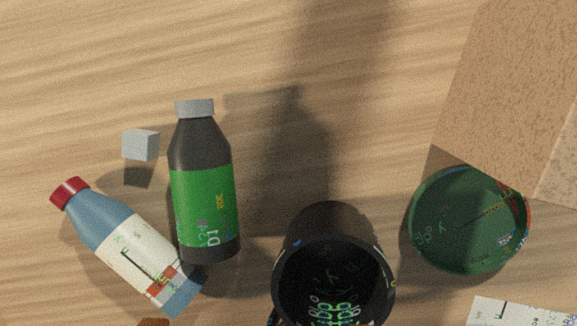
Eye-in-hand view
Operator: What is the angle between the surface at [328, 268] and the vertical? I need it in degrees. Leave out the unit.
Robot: 90
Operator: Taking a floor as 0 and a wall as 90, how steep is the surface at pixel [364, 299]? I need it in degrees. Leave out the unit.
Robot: 88
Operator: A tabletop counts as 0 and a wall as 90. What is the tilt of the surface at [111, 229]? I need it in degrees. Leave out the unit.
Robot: 36
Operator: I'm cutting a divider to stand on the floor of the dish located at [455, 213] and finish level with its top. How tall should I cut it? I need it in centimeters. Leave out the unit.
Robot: 1.1
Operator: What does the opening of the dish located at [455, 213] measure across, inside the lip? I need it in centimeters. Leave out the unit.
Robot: 9.0
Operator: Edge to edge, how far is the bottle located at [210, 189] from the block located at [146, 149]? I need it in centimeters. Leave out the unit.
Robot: 2.0
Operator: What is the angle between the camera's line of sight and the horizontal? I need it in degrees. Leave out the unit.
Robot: 76
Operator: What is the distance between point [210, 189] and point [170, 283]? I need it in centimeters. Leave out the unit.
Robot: 9.4
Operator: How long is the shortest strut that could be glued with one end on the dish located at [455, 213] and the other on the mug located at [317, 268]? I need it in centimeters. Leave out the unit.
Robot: 2.6
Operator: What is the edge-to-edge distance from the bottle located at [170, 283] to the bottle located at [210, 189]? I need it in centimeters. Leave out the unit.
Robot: 0.9
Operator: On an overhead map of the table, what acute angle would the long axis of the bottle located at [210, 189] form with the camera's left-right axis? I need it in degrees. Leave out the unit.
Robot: 86
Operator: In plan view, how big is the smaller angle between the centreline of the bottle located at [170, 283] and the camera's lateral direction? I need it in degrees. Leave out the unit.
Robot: 43
